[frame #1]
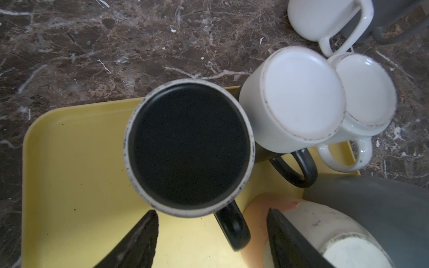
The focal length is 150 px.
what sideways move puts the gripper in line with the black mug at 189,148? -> 13 millimeters to the left.
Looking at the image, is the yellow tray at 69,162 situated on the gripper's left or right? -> Left.
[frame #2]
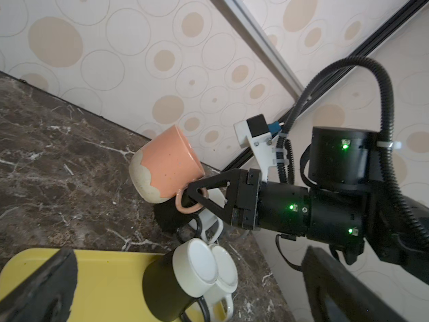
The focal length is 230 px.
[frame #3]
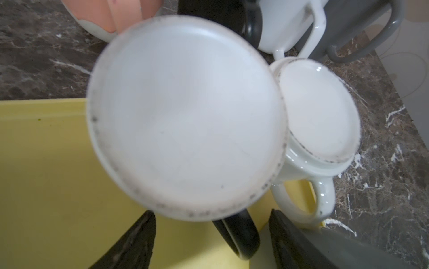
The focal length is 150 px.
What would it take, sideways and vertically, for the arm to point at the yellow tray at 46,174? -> 123 millimeters to the left; 13 millimeters up.
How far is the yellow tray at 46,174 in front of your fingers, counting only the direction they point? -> About 28 millimeters.
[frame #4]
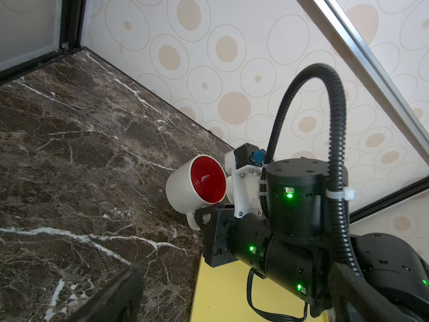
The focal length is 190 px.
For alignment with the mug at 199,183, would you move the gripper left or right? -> Left.
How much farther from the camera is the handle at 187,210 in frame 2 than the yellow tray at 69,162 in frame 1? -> 179 millimeters.
